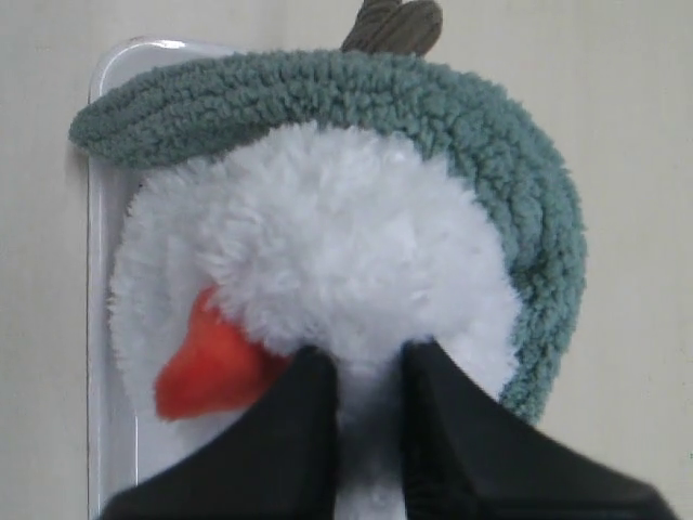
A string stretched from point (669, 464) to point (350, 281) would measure 42.4 cm.
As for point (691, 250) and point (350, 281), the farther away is point (691, 250).
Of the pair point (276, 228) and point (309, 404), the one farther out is point (276, 228).
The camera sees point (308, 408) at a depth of 8.0 cm.
